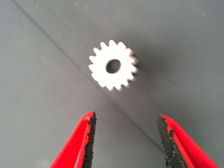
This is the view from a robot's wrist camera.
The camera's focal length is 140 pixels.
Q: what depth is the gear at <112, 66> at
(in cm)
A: 13.2
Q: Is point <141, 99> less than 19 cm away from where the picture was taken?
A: yes
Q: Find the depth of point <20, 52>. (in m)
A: 0.144
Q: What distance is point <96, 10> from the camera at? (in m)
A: 0.128
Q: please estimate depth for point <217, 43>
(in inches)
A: 4.8
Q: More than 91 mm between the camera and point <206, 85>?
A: yes
